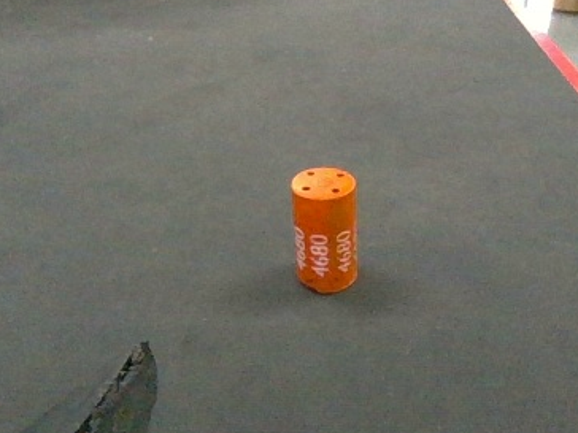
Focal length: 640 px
[request] which one closer to camera, the orange cap at pixel <326, 230> or the spot at pixel <575, 226>?
[reply] the orange cap at pixel <326, 230>
[request] which one closer to camera, the spot at pixel <337, 16> or the spot at pixel <324, 394>?
[reply] the spot at pixel <324, 394>
[request] which one closer to camera, the spot at pixel <235, 286> or the spot at pixel <507, 8>?
[reply] the spot at pixel <235, 286>
[request] which one closer to camera, the spot at pixel <243, 340> or the spot at pixel <143, 46>?
[reply] the spot at pixel <243, 340>
[request] how far apart the orange cap at pixel <326, 230> and the spot at pixel <575, 226>
Report lengths in mm.
[reply] 233 mm
[request] Can you measure the spot at pixel <324, 394> to the spot at pixel <243, 340>, in mm?
[reply] 70 mm
